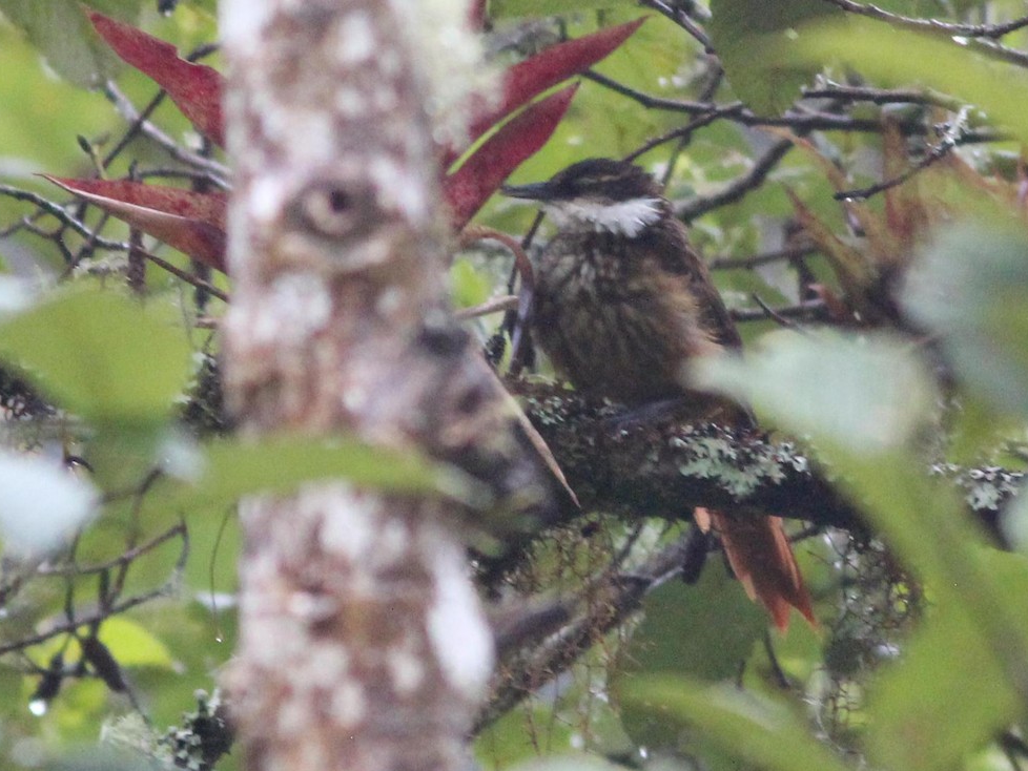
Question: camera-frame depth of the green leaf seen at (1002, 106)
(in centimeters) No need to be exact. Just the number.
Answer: 56

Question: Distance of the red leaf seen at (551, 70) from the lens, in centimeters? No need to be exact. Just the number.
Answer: 84

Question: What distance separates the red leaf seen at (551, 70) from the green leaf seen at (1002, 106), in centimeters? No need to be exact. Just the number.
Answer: 31

